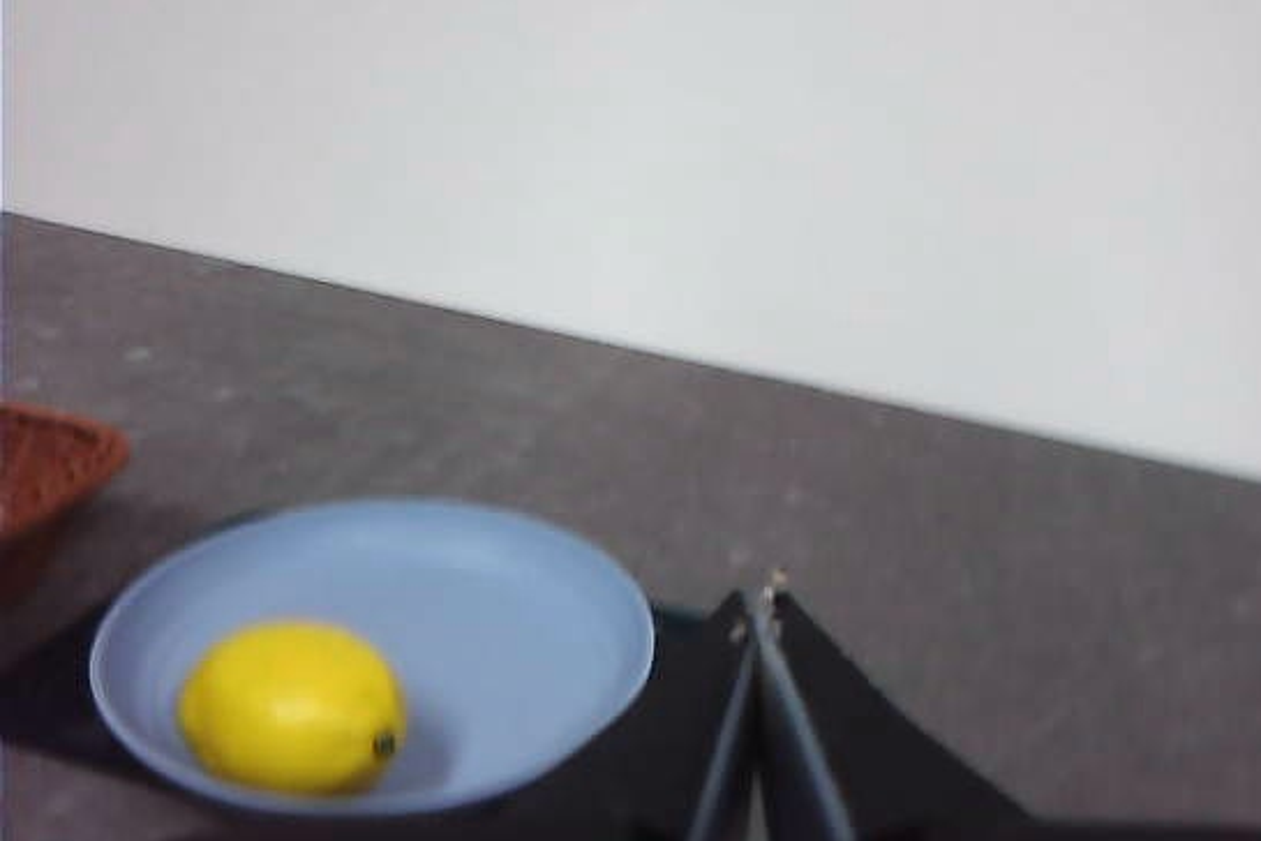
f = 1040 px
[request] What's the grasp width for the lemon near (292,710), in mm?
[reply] about 70 mm
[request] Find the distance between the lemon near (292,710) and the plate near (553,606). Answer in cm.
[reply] about 14.8 cm
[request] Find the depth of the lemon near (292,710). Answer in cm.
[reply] about 32.3 cm
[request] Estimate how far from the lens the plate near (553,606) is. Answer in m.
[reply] about 0.461 m
